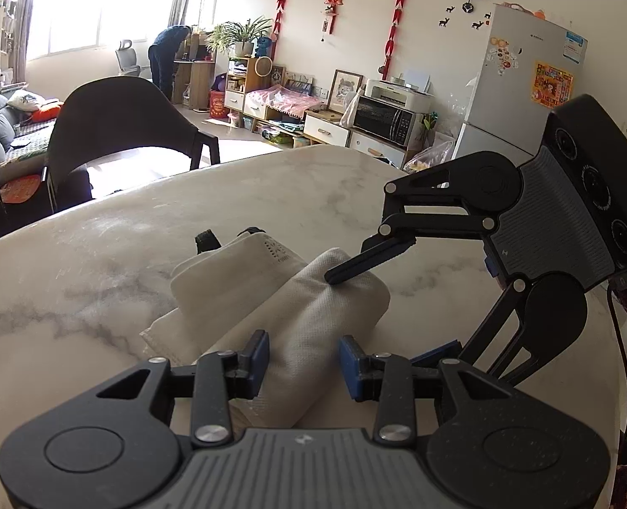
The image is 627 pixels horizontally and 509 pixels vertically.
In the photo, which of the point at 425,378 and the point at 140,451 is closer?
the point at 140,451

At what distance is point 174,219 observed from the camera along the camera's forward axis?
29.3 cm

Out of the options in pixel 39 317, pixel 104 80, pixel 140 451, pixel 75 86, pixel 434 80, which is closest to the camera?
pixel 140 451

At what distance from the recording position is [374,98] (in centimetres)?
202.7

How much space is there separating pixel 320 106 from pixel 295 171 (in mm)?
2481

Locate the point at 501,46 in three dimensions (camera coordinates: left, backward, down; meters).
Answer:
(-0.971, -1.125, -1.084)

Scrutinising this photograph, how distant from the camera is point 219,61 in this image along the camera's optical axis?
132.13 inches

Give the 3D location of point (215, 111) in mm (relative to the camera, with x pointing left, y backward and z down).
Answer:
(1196, -3446, -1779)

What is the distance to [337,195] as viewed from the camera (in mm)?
402

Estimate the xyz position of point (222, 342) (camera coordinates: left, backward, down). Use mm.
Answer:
(51, -165, 49)

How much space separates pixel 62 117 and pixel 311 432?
1.00 meters

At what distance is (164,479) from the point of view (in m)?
0.04

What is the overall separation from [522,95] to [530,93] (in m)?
0.05

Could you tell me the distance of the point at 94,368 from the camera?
0.495 feet

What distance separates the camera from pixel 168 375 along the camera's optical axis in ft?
0.30

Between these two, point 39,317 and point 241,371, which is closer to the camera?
point 241,371

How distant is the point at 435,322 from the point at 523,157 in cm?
156.6

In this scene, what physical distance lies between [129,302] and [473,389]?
219 mm

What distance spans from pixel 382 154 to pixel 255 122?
1557 millimetres

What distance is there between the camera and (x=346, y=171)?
478mm

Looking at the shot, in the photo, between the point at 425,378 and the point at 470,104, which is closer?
the point at 425,378

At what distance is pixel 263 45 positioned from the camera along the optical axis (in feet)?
9.16

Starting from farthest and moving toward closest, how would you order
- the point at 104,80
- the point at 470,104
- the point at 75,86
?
the point at 75,86
the point at 470,104
the point at 104,80
